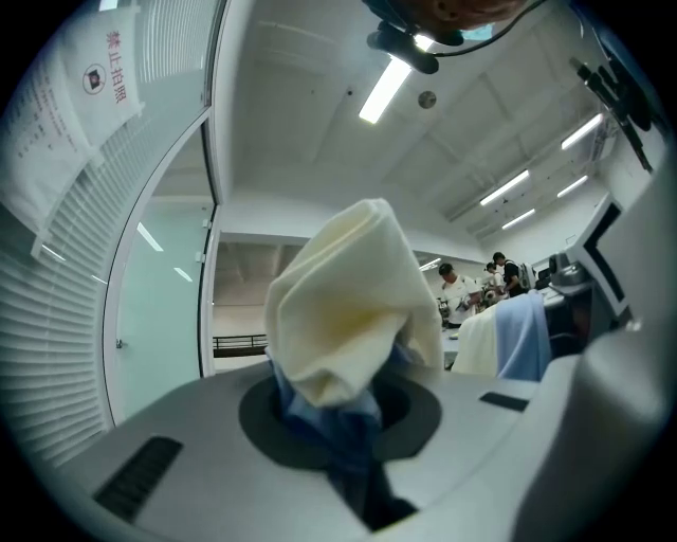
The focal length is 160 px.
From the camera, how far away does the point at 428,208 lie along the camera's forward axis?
3.617 meters

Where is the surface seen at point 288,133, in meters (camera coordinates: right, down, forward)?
(-0.710, -1.954, 1.791)

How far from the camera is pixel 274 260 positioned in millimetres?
5560

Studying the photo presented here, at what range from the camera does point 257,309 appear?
6.386m

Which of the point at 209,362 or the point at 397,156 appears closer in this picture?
the point at 209,362

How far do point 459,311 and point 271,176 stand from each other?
3094 mm

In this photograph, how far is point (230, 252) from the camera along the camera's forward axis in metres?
4.234

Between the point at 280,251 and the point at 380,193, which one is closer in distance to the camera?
the point at 380,193

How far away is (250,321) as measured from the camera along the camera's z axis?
610.2 cm

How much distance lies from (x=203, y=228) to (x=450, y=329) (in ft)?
9.384

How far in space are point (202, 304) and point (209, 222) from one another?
0.719 meters

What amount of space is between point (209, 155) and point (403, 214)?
10.075 ft

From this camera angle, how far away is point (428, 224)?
330.3 centimetres

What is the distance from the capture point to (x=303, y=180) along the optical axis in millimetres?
2127

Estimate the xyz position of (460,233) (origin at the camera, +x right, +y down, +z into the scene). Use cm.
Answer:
(382.9, -119.2, 420.9)

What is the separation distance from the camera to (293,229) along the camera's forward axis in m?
1.767

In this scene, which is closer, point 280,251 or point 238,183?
point 238,183

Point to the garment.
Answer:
[354,307]
